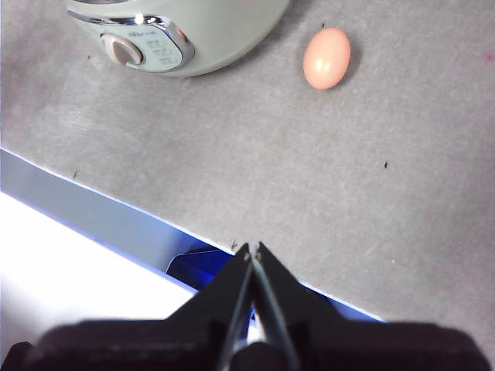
Would a person carrying the pot at pixel (186,35) over to the egg have to move it toward the right or the left side of the photo?
A. left B. right

B. right

If the gripper moves 4 inches straight forward, do its fingertips undershoot the position level with the egg?
A. Yes B. No

A. Yes

Does a forward translation of 4 inches leave the gripper's fingertips short of the point level with the pot at pixel (186,35)?
A. Yes B. No

A. Yes

